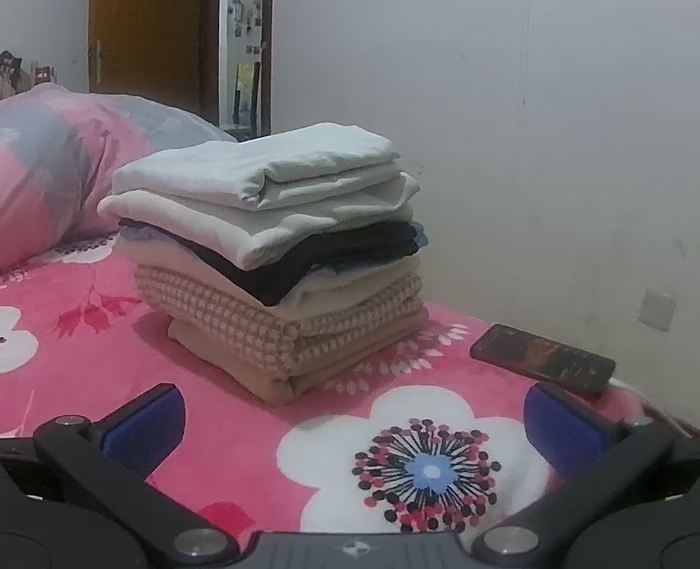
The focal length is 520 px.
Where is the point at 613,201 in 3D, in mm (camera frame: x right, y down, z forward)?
(586, -182, 1072)

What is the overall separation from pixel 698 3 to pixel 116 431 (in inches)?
46.70

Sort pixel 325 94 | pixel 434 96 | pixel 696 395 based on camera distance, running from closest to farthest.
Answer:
1. pixel 696 395
2. pixel 434 96
3. pixel 325 94

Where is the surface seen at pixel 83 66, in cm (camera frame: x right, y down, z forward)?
(-129.6, -103.9, 218.6)

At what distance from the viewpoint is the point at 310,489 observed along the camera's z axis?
38.8cm

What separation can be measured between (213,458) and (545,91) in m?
1.098

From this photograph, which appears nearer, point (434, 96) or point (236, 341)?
point (236, 341)

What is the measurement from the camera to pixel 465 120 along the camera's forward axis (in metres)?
1.343

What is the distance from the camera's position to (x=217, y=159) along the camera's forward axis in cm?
49.9

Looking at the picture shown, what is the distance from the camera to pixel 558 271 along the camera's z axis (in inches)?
48.19

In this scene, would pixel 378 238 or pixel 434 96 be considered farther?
pixel 434 96

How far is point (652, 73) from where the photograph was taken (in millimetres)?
923

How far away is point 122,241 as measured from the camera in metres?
0.593

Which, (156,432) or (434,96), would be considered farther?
(434,96)

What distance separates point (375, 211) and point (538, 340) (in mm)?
238

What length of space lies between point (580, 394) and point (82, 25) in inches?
103.60

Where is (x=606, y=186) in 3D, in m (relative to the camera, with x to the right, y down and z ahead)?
(0.573, -0.216, 1.078)

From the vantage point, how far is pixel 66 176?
2.747 feet

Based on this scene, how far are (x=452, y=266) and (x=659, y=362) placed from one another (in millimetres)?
649

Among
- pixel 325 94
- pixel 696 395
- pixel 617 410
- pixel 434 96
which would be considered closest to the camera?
pixel 617 410

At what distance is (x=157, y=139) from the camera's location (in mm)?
1018

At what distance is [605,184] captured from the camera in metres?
1.077

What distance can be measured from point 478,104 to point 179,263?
40.68 inches
